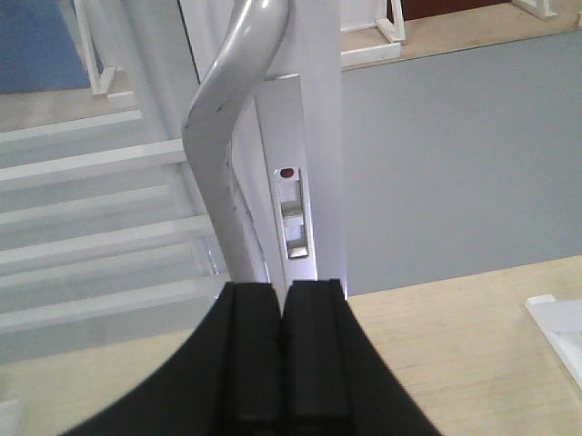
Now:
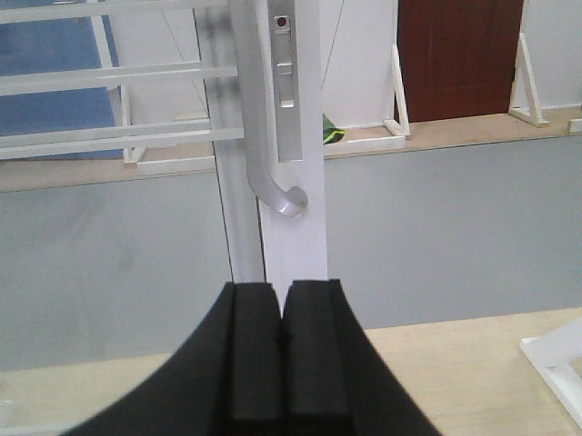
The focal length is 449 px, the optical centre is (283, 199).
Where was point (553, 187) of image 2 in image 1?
[560, 100]
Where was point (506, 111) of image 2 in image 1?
[510, 1]
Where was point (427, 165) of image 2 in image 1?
[425, 78]
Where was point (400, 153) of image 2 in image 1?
[395, 64]
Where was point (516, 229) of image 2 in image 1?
[520, 157]
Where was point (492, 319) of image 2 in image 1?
[497, 273]
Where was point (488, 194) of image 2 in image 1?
[491, 114]
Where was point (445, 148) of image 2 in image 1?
[444, 54]
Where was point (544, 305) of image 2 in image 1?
[549, 250]
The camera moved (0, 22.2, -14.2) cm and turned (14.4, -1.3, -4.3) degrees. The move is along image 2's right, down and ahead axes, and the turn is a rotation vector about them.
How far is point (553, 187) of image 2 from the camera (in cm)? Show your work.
Match in image 1: (560, 100)
Lens distortion: small
Without the rotation = (560, 100) rotated by (-14.4, 1.3, 4.3) degrees = (572, 235)
Disparity in y = 235 - 187 = 48 px
Pixels from centre = 235 - 199 = 36 px
Depth = (focal length · move down - pixels from centre · move ahead) / disparity = (449 · 22.2 - 36 · (-14.2)) / 48 = (9967.8 - (-511.2)) / 48 = 10479 / 48 = 218.3 cm
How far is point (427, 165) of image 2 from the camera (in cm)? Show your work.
Match in image 1: (425, 78)
Lens distortion: small
Without the rotation = (425, 78) rotated by (-14.4, 1.3, 4.3) degrees = (436, 204)
Disparity in y = 204 - 165 = 39 px
Pixels from centre = 204 - 199 = 5 px
Depth = (focal length · move down - pixels from centre · move ahead) / disparity = (449 · 22.2 - 5 · (-14.2)) / 39 = (9967.8 - (-71)) / 39 = 10038.8 / 39 = 257.4 cm
